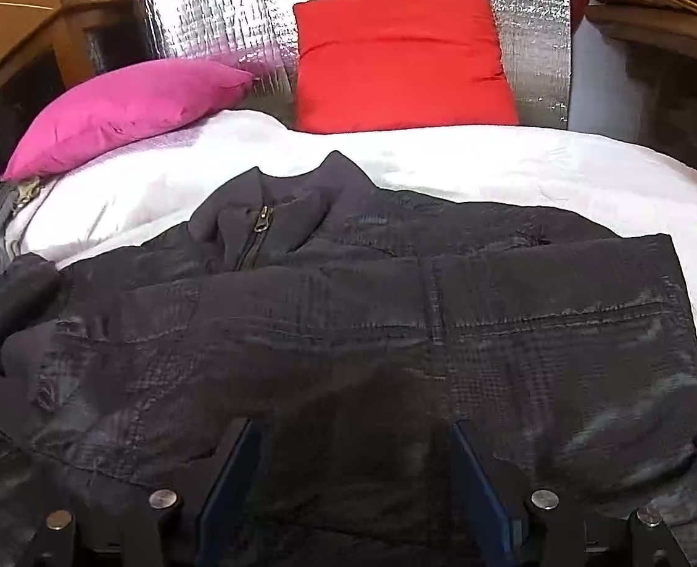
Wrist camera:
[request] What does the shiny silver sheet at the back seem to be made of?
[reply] It seems to be made of a foil-like material.
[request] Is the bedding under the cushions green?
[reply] No, the bedding is mostly white.
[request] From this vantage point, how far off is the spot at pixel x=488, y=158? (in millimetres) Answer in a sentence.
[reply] From the lens, the spot at pixel x=488, y=158 is about 387 millimeters away.
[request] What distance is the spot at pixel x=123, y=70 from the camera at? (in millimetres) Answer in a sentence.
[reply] The distance between the camera and the spot at pixel x=123, y=70 comes out to 508 millimeters.
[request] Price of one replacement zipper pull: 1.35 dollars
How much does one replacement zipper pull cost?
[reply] One replacement zipper pull costs 1.35 dollars.
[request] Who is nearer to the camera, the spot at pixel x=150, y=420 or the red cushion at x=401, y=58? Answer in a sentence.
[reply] Comparing the spot at pixel x=150, y=420 with the red cushion at x=401, y=58, the nearer to the camera is the spot at pixel x=150, y=420.
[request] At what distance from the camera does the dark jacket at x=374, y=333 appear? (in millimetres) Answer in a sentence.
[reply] The camera sees the dark jacket at x=374, y=333 at a depth of 171 millimeters.
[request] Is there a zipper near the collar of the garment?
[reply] Yes, there is.
